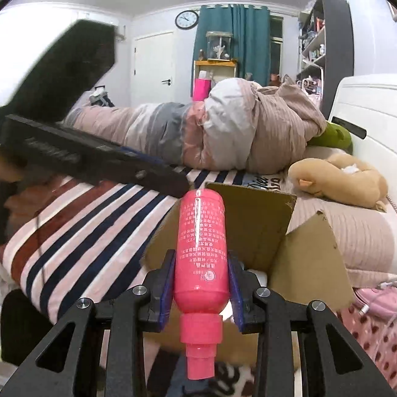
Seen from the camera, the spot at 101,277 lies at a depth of three hundred two millimetres.
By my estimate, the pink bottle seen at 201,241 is one hundred five millimetres from the camera.
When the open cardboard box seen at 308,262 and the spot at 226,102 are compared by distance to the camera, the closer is the open cardboard box seen at 308,262.
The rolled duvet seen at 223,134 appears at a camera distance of five hundred ninety-five millimetres.
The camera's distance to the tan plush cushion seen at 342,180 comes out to three hundred seventy-nine millimetres.
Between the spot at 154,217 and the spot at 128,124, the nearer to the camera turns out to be the spot at 154,217.
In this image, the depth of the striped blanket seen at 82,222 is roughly four hundred twenty-nine millimetres.
